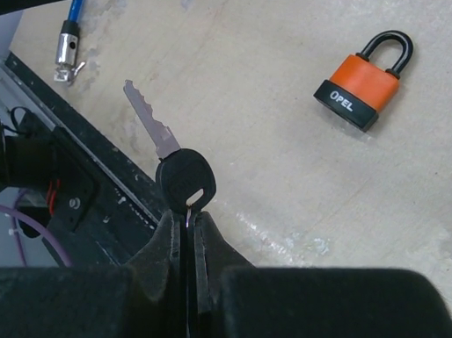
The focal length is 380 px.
**If the image's left-right axis were kept as is, which side of the padlock would the key near (185, 180) be on: right or left?
A: right B: left**
B

**Right or left: which direction should I push the padlock to widen its gap from the photo's centre line?
A: right B: left**
A

**With pixel rows counted downward from the top edge, which has the smaller row number, the key near (185, 180) or the padlock?
A: the key B: the padlock**
B

**If the camera fired its flash, would the key near (185, 180) catch less of that light than the padlock?
A: no B: yes**
A

